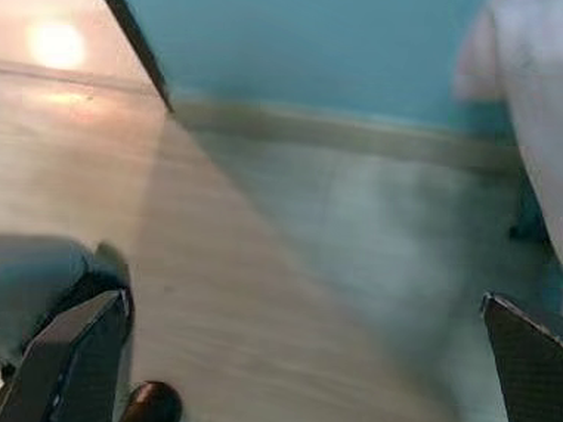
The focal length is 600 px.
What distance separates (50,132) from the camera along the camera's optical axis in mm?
802

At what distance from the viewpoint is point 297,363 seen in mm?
663

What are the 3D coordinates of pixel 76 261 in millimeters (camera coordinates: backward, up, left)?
(-395, -34, 137)

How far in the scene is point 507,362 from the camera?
106mm

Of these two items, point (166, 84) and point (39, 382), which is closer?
point (39, 382)

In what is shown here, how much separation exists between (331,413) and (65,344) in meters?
0.60

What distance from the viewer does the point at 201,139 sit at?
767 mm

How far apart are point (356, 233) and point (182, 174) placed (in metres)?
0.23

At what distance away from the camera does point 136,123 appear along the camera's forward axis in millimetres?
790

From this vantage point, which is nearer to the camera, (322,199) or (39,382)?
(39,382)

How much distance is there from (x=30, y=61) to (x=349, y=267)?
1.738 ft

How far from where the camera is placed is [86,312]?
3.89 inches

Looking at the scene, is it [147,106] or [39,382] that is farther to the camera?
[147,106]

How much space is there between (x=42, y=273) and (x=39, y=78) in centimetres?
55.2

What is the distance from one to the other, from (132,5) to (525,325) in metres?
0.62

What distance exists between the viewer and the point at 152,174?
766mm

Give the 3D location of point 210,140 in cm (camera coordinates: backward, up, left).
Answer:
(-76.4, 8.9, 9.1)

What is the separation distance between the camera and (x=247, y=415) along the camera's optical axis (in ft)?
2.14

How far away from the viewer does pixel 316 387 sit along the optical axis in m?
0.65

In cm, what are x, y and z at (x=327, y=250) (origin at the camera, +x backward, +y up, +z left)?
(-70.9, -4.6, -5.3)
